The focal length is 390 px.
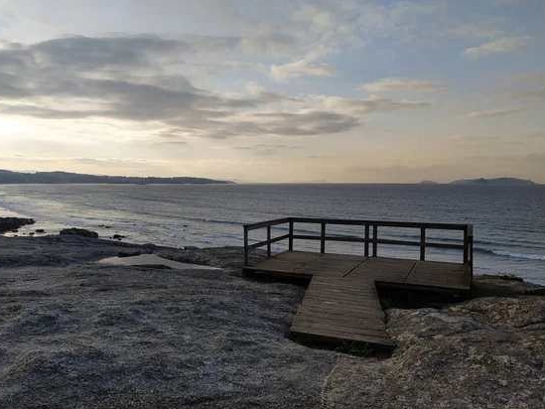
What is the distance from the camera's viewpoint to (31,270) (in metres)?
11.0

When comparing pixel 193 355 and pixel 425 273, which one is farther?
pixel 425 273

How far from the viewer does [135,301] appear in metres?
7.49

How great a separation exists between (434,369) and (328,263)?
6565mm

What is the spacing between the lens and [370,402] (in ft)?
13.9

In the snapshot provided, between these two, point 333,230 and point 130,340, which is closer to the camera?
point 130,340

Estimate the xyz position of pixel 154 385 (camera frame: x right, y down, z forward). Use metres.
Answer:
(-1.33, 2.05, 4.44)

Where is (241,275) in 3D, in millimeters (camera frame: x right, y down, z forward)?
(-874, 2019, 11185)

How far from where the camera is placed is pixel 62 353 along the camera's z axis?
4916 mm

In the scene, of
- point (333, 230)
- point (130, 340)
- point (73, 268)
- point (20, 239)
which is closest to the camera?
point (130, 340)

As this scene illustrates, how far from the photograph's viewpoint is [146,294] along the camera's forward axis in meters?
8.14

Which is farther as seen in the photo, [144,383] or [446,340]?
[446,340]

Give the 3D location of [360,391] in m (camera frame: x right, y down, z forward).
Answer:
(1.01, 2.14, 4.51)

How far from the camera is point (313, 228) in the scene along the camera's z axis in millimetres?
46685

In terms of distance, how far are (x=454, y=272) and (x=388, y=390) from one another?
6.54 metres

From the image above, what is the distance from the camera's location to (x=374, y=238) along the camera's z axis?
39.9ft

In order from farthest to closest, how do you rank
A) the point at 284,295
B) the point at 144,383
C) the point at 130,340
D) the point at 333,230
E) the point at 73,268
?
1. the point at 333,230
2. the point at 73,268
3. the point at 284,295
4. the point at 130,340
5. the point at 144,383

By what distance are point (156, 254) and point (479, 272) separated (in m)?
17.2

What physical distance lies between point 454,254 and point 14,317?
29.3 m

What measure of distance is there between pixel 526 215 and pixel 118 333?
6682cm

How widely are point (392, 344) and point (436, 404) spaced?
5.77 ft

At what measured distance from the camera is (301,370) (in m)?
5.05

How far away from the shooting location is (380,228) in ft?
159
